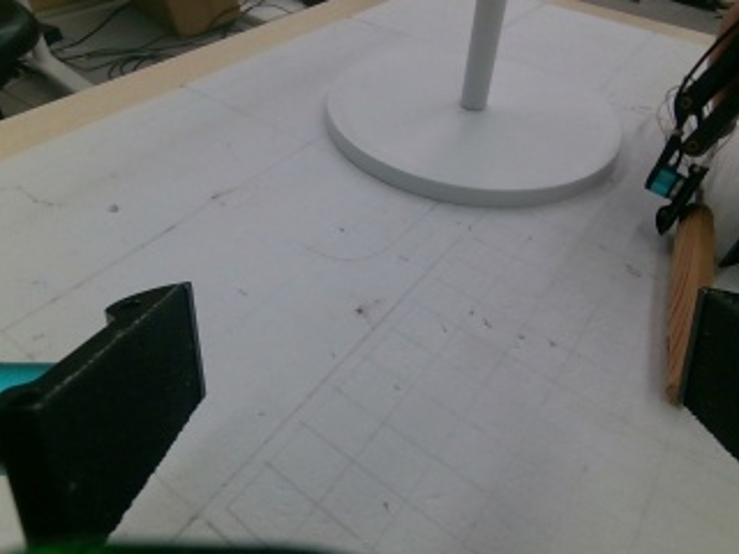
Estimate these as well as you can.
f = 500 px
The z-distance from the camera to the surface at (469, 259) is 10in.
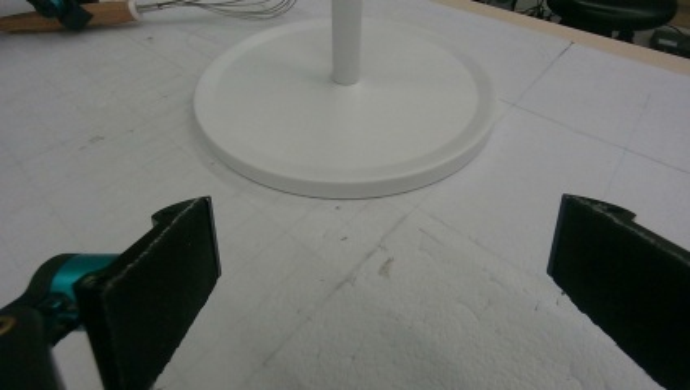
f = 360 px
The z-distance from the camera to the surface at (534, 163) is 8in.
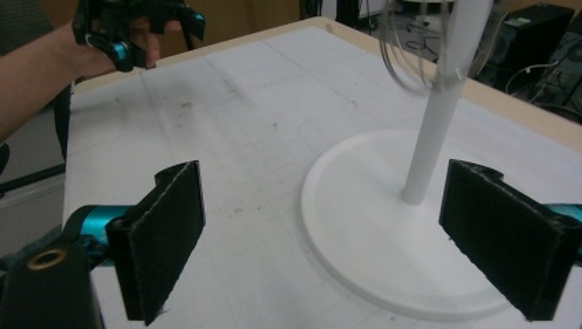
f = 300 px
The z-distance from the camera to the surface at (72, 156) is 15in.
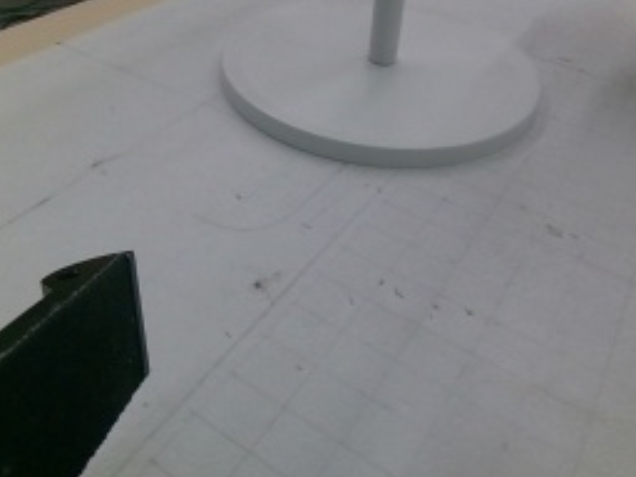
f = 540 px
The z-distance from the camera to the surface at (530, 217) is 11in.
